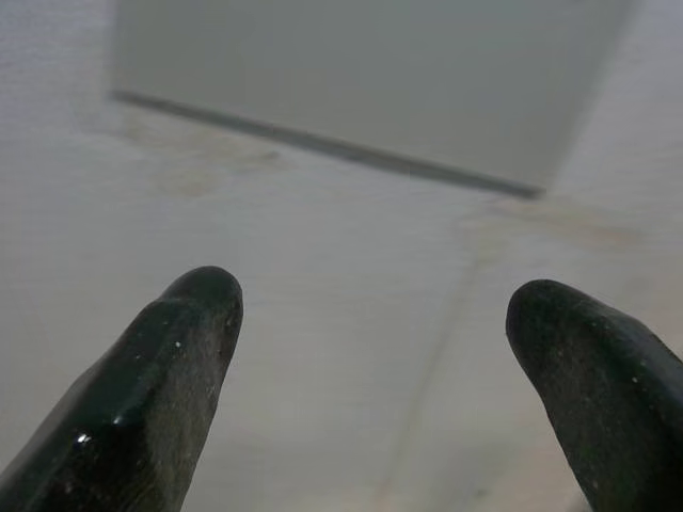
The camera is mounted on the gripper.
Can you tell how far the spot at pixel (188, 181) is from the camera in cm? Leave out the unit.
25.5
Give the 3D distance separating the spot at pixel (638, 472) and the spot at pixel (663, 24). I need it in cm. Leave out the unit.
31.7
What depth does the camera see the spot at pixel (136, 188) at in cm? Leave out the unit.
25.1
Between the spot at pixel (663, 24) and the spot at pixel (638, 472), which is further from where the shot was taken?
spot at pixel (663, 24)
